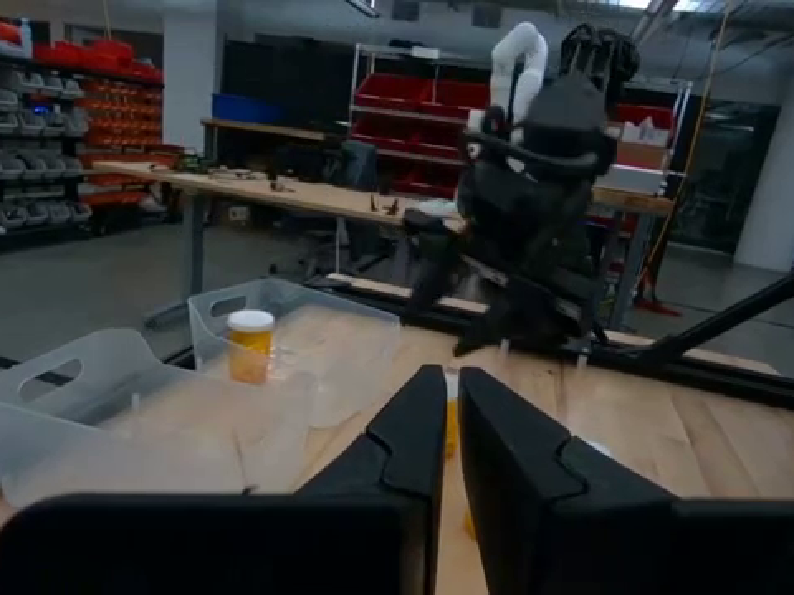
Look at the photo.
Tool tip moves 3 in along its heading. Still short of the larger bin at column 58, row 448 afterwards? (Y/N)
Y

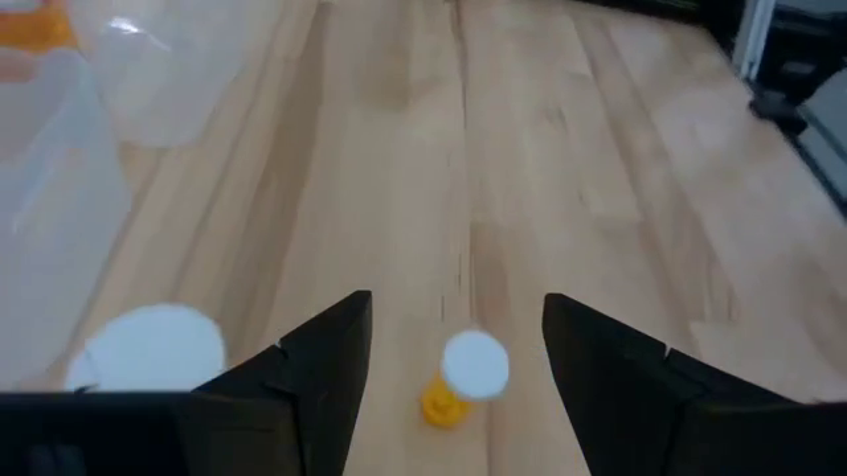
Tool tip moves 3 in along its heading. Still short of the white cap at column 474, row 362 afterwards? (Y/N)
N

